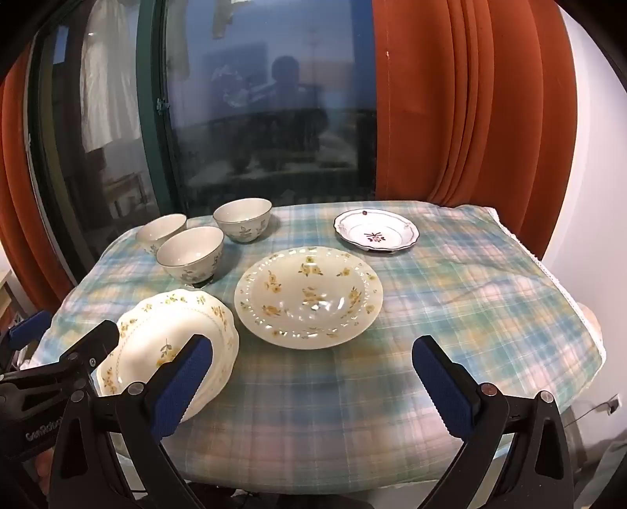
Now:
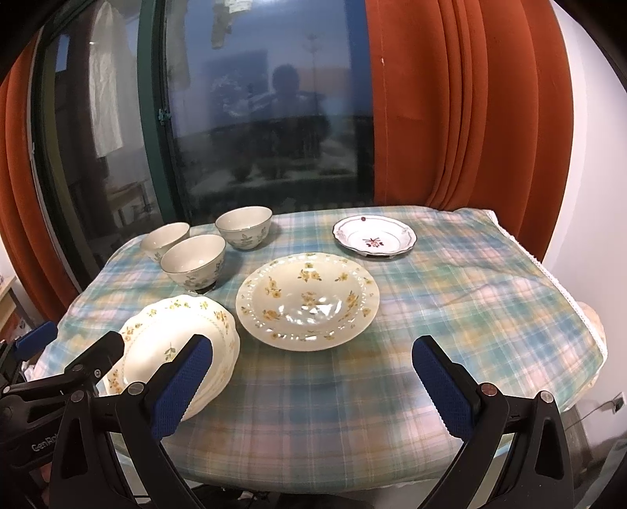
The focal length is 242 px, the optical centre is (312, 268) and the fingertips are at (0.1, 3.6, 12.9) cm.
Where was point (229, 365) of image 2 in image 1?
[228, 363]
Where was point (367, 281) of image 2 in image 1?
[370, 277]
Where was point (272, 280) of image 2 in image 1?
[272, 274]
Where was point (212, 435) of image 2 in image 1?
[211, 435]
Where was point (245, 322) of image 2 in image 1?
[244, 318]
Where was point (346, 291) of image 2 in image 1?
[349, 287]
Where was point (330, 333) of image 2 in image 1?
[332, 331]
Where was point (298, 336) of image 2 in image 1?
[300, 334]
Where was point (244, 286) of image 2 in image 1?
[243, 280]
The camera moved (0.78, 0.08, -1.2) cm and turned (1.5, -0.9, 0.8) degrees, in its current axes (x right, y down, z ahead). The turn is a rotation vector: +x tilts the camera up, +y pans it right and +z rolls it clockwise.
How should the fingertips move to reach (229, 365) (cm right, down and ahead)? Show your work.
In image 1: (228, 363)
Lens distortion: too large to triangulate
Estimated depth ≈ 24.3 cm
Right of the camera ≈ -9.2 cm
Down from the camera ≈ 10.8 cm
Offset = (right, down, depth) − fingertips = (-9.2, 10.8, 24.3) − (0.1, 3.6, 12.9) = (-9.3, 7.2, 11.4) cm
Between the fingers? no
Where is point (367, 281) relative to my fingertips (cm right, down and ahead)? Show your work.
In image 1: (370, 277)
Lens distortion: small
With the camera's turn undone = (370, 277) rotated by (-1.5, 0.9, -0.8) degrees = (374, 283)
Shift in x = 374 − 367 = 7 px, too small to triangulate
Estimated depth ≈ 35.1 cm
Right of the camera ≈ 8.2 cm
Down from the camera ≈ 2.0 cm
Offset = (right, down, depth) − fingertips = (8.2, 2.0, 35.1) − (0.1, 3.6, 12.9) = (8.1, -1.6, 22.2) cm
Between the fingers? no
